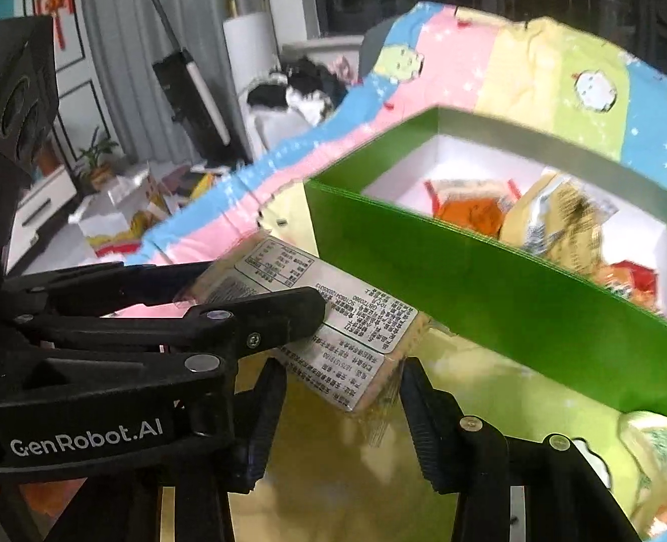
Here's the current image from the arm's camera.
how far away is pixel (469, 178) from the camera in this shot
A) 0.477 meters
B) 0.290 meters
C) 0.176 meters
B)
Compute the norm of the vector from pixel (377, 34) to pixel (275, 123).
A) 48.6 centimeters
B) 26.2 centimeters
B)
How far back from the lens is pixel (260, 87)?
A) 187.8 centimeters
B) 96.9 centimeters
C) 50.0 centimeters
C)
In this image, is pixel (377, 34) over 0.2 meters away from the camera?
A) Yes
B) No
A)
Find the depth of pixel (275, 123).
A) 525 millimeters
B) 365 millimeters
A)
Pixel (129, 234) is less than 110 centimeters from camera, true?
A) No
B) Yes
B)
